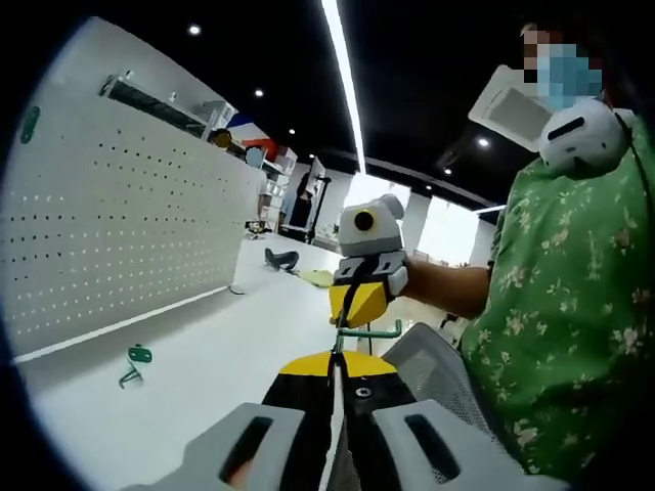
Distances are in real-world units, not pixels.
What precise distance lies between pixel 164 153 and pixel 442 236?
6035 mm

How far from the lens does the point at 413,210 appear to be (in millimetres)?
5627

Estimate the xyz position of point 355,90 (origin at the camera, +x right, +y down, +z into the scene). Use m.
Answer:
(0.266, -1.914, 2.064)

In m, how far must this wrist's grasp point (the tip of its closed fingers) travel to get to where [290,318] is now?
0.474

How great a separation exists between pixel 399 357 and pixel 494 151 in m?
3.868

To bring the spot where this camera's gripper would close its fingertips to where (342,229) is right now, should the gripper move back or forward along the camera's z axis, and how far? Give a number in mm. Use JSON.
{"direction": "forward", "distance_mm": 136}

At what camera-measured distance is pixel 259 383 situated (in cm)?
29.3

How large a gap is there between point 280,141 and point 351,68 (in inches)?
145.10

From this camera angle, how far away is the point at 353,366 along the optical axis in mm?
89

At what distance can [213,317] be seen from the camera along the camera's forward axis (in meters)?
0.427

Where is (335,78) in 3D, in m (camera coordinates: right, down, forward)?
(0.025, -2.396, 2.309)

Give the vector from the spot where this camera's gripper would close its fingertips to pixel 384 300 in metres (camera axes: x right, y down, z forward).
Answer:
(0.045, -0.009, 0.051)

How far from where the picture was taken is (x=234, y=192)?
513mm

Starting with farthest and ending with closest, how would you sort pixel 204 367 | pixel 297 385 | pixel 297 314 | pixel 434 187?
pixel 434 187 → pixel 297 314 → pixel 204 367 → pixel 297 385

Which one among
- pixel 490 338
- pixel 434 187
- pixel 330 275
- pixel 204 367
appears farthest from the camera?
pixel 434 187

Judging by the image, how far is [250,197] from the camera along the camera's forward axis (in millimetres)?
591

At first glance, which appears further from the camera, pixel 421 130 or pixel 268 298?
pixel 421 130

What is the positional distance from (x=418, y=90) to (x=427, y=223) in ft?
12.958

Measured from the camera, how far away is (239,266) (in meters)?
0.847

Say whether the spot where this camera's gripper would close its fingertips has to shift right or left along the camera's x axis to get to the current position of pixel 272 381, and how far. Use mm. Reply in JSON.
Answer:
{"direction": "left", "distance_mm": 101}

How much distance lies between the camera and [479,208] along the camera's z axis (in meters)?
4.935

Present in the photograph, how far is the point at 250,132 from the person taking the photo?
3612 mm

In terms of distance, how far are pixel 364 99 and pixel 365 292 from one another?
3.495m

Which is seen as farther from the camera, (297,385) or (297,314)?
(297,314)

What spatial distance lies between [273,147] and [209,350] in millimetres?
5132

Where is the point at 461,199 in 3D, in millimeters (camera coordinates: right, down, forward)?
(3524, -1392, 5114)

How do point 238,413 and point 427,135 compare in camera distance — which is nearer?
point 238,413
